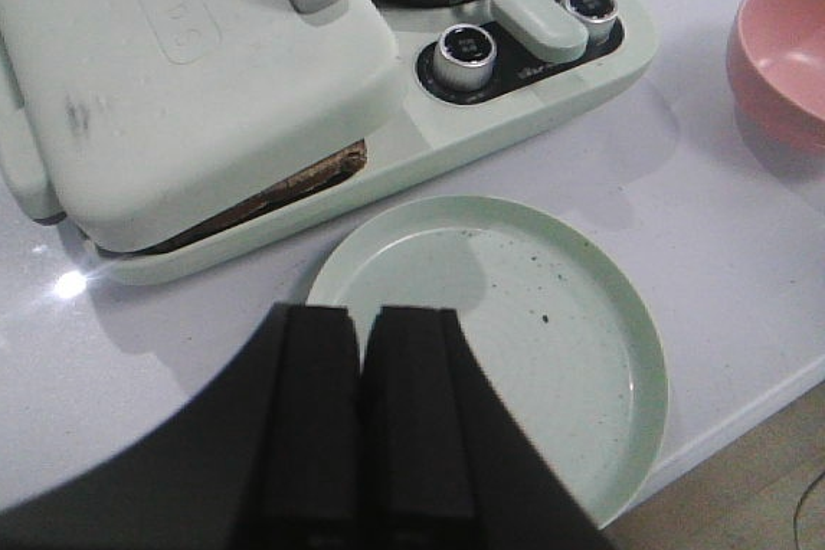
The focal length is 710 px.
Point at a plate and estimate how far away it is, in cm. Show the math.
Pixel: (560, 333)
Edge pixels: (376, 216), (661, 434)
Size in the image = sqrt((661 - 376)^2 + (434 - 216)^2) = 359 px
Actual size: about 17.8 cm
Depth = focal length * actual size / size in the image = 710 * 17.8 / 359 = 35.2 cm
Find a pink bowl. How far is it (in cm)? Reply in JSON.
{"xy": [775, 62], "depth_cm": 48.6}
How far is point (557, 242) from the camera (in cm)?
40.3
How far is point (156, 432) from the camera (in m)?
0.077
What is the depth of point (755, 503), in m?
1.023
